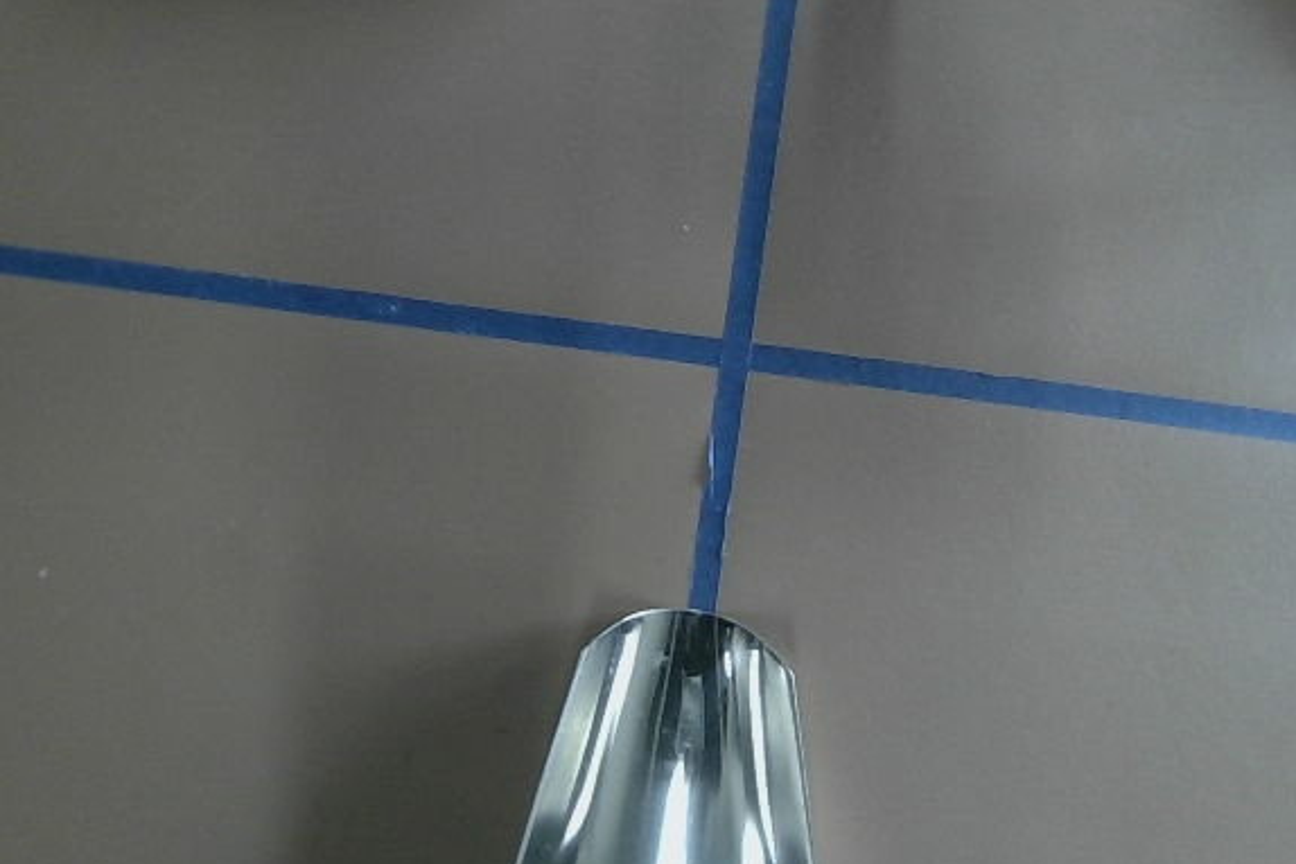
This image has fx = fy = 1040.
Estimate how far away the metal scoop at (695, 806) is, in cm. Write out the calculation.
Actual span ≈ 8.7 cm
Endpoints: (533, 806), (804, 806)
Apparent span = 804 − 533 = 271 px
Depth = focal length × actual span ÷ apparent span = 1040 × 8.7 ÷ 271 = 33.4 cm
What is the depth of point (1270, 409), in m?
0.363
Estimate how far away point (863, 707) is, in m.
0.360
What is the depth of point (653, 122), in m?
0.360
